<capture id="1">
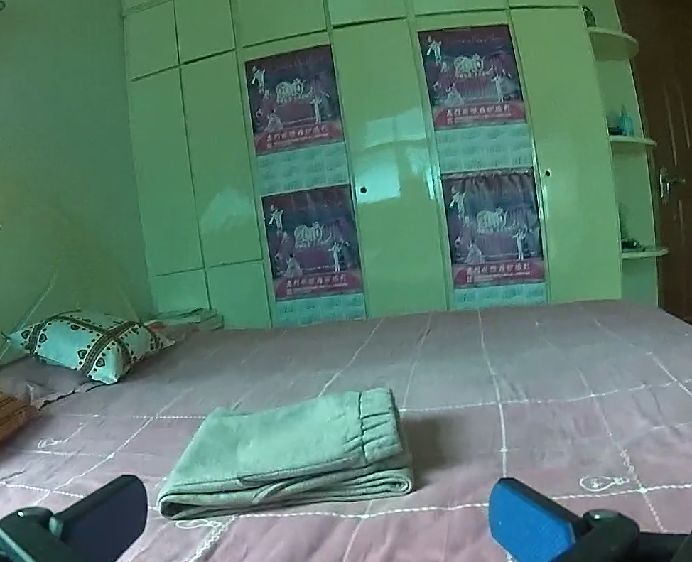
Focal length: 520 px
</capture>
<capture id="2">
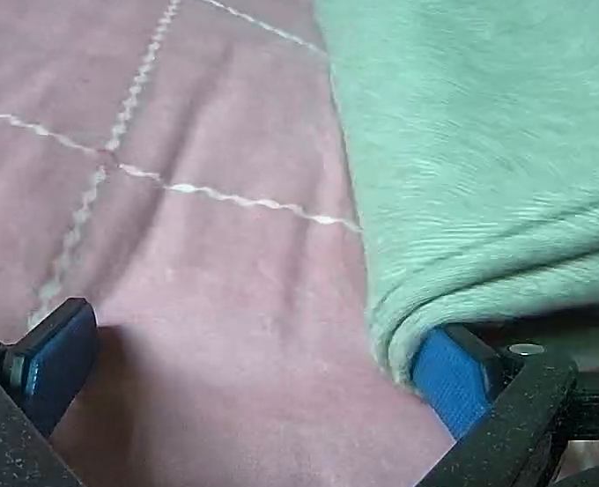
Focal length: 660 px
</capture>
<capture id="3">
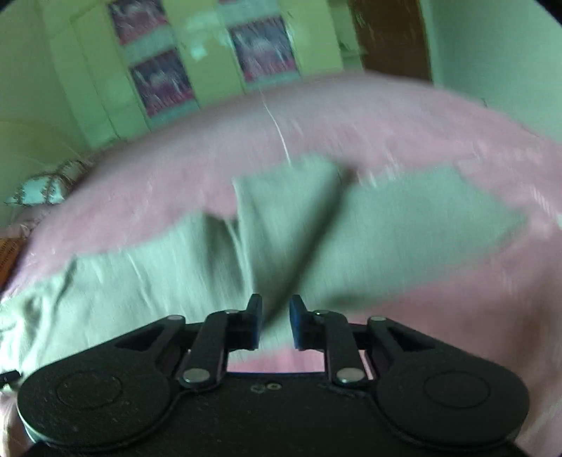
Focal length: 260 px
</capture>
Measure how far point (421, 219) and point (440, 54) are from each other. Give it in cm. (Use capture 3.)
276
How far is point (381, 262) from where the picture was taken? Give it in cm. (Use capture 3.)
21
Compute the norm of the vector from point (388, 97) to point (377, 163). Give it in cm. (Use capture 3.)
37
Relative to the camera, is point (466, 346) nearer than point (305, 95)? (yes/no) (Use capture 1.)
Yes.
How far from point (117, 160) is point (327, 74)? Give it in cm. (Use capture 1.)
97
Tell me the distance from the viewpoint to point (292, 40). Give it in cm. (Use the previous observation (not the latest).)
35
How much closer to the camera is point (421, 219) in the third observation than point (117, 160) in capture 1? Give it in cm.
193
